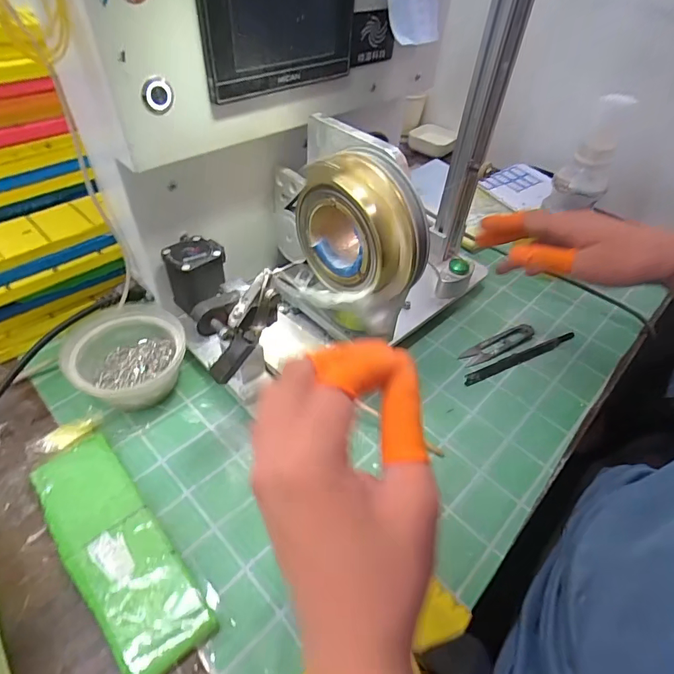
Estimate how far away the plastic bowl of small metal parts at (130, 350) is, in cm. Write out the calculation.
Edge pixels: (59, 355), (184, 355)
True span across the line of sight ≈ 11.8 cm
Span in pixels = 184 - 59 = 125 px
Focal length ≈ 430 px
Depth = focal length × true span / span in pixels = 430 × 11.8 / 125 = 40.6 cm
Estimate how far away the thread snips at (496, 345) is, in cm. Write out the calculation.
Edge pixels: (460, 360), (532, 327)
True span across the line of sight ≈ 8.7 cm
Span in pixels = √((532 - 460)² + (360 - 327)²) = 79 px
Depth = focal length × true span / span in pixels = 430 × 8.7 / 79 = 47.4 cm
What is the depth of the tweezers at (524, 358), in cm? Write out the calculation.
Edge pixels: (464, 382), (574, 334)
True span across the line of sight ≈ 12.9 cm
Span in pixels = √((574 - 464)² + (382 - 334)²) = 120 px
Depth = focal length × true span / span in pixels = 430 × 12.9 / 120 = 46.2 cm
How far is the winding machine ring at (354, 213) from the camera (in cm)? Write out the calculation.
Edge pixels: (369, 147), (370, 293)
True span across the line of sight ≈ 11.5 cm
Span in pixels = √((370 - 369)² + (293 - 147)²) = 146 px
Depth = focal length × true span / span in pixels = 430 × 11.5 / 146 = 33.9 cm
